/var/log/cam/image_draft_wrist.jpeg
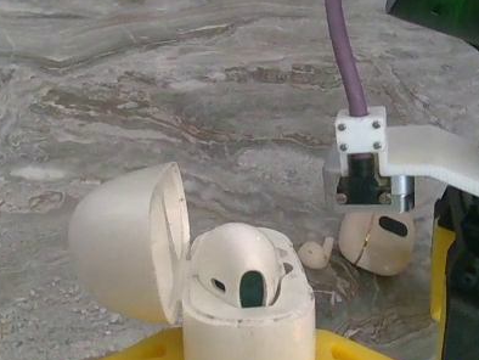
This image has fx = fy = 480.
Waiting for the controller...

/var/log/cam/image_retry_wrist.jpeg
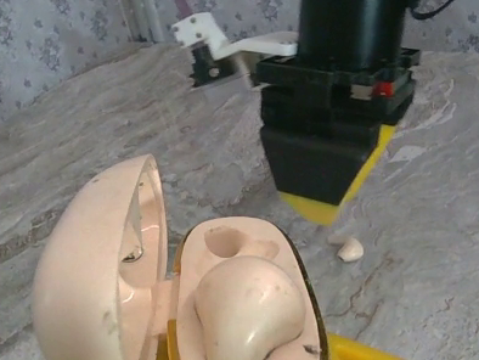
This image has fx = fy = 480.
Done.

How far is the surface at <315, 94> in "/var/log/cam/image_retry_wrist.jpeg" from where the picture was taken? Around 23cm
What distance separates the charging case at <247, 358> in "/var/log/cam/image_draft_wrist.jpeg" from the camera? Around 6cm
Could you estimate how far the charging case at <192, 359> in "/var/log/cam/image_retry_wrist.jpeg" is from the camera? Around 6cm
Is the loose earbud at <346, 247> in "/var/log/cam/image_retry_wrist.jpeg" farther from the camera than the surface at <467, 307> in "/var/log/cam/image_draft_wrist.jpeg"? Yep
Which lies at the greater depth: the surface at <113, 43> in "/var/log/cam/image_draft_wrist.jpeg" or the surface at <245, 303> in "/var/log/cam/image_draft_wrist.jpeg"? The surface at <113, 43> in "/var/log/cam/image_draft_wrist.jpeg"
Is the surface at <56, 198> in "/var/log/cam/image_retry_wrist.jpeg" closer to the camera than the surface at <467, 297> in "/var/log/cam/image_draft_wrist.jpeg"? Nope
